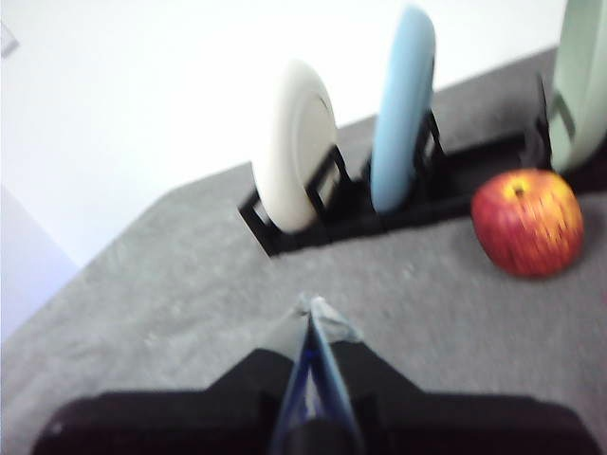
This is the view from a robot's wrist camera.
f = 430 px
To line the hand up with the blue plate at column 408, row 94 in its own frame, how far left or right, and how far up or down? You'd move 80 mm to the right and 46 mm up.
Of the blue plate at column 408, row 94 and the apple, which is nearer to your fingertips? The apple — that one's closer.
